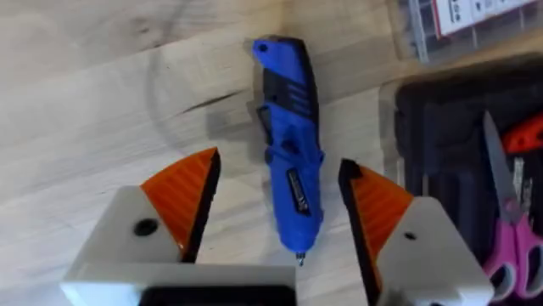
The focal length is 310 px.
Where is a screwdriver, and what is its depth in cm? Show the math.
Pixel: (288, 153)
Edges: (265, 153), (319, 147)
Size in pixels = √((319 - 265)² + (153 - 147)²) = 54 px
True size ≈ 5.0 cm
Distance = focal length · true size / size in pixels = 310 · 5.0 / 54 = 28.7 cm
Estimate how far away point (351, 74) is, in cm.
29.7
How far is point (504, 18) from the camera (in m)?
0.263
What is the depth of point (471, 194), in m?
0.277
